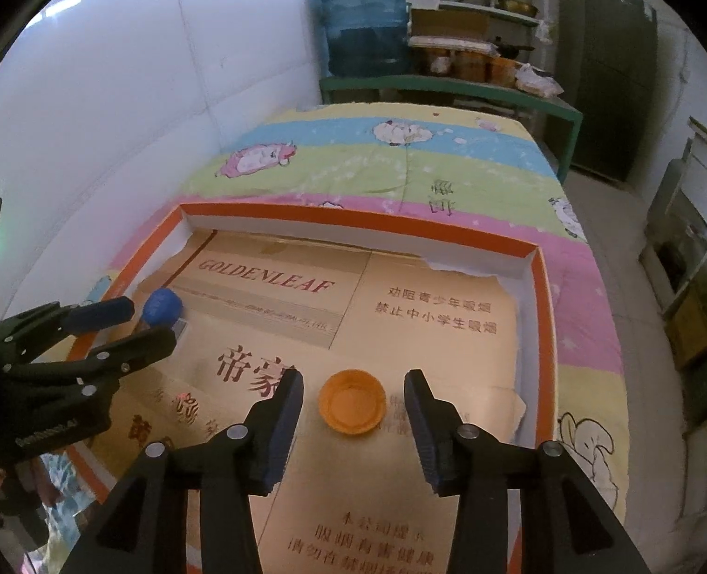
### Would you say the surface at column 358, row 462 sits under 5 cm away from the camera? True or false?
false

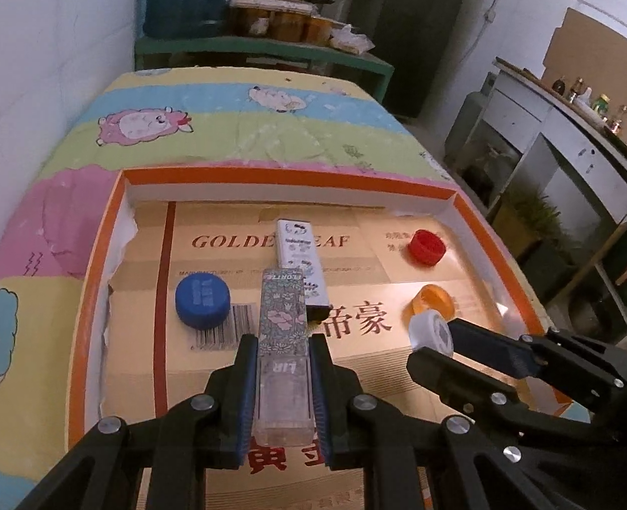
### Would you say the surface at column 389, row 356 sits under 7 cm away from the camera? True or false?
false

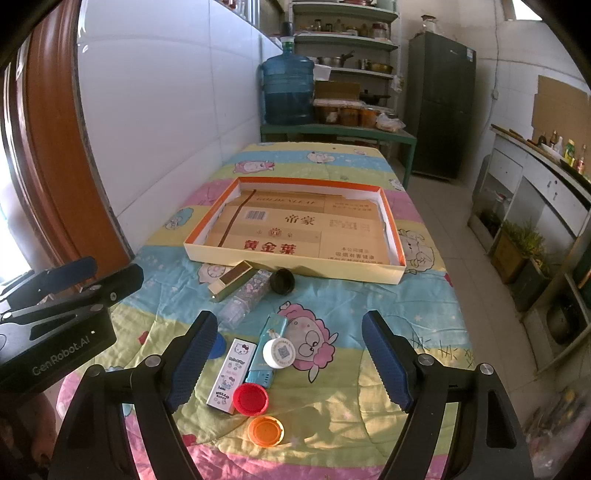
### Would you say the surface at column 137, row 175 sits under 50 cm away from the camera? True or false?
true

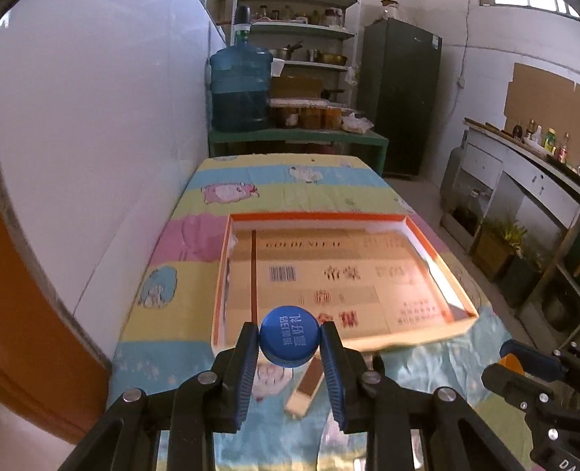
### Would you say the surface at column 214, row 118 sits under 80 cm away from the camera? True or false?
false

